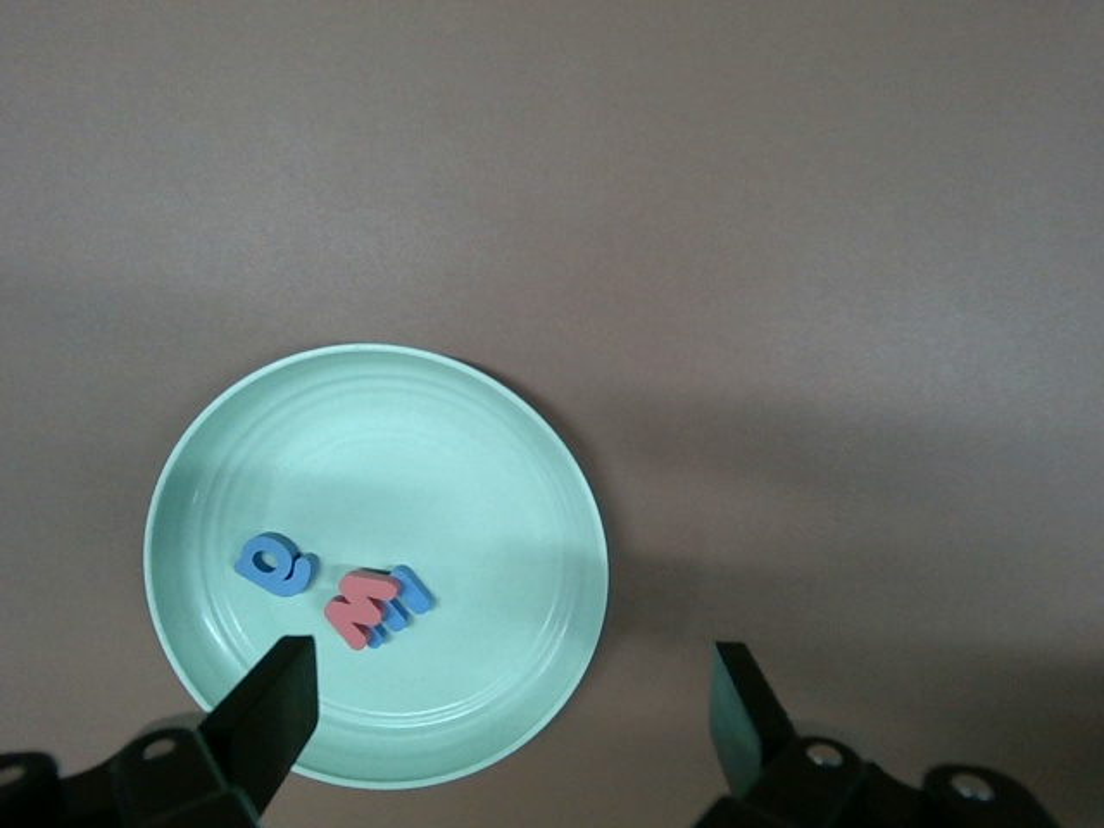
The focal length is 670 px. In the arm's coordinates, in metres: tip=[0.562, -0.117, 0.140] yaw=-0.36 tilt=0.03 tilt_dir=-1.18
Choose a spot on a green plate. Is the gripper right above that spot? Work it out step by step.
Green plate: pixel (520, 501)
Spot straight below the gripper: (529, 525)
Gap right in the image ≈ -0.004 m
Gap up in the image ≈ 0.011 m
Image right, in the arm's axes = (cos(yaw), sin(yaw)) = (cos(-0.36), sin(-0.36)) = (0.936, -0.352)
Image up, in the arm's axes = (-sin(yaw), cos(yaw)) = (0.352, 0.936)
Move = gap right * image right + gap up * image up = -0.004 * (0.936, -0.352) + 0.011 * (0.352, 0.936) = (0.000, 0.012) m
Goal = tip + move = (0.562, -0.117) + (0.000, 0.012) = (0.562, -0.105) m
Distance to move = sqrt(0.000^2 + 0.012^2) = 0.012 m
Lined up (within 0.02 m)? 0.012 < 0.02, so yes
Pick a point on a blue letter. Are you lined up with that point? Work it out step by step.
Blue letter: pixel (407, 595)
Spot straight below the gripper: (529, 525)
Gap right in the image ≈ -0.056 m
Gap up in the image ≈ -0.031 m
Image right, in the arm's axes = (cos(yaw), sin(yaw)) = (cos(-0.36), sin(-0.36)) = (0.936, -0.352)
Image up, in the arm's axes = (-sin(yaw), cos(yaw)) = (0.352, 0.936)
Move = gap right * image right + gap up * image up = -0.056 * (0.936, -0.352) + (-0.031) * (0.352, 0.936) = (-0.063, -0.009) m
Goal = tip + move = (0.562, -0.117) + (-0.063, -0.009) = (0.499, -0.126) m
Distance to move = sqrt((-0.063)^2 + (-0.009)^2) = 0.064 m
Lined up (within 0.02 m)? 0.064 >= 0.02, so no
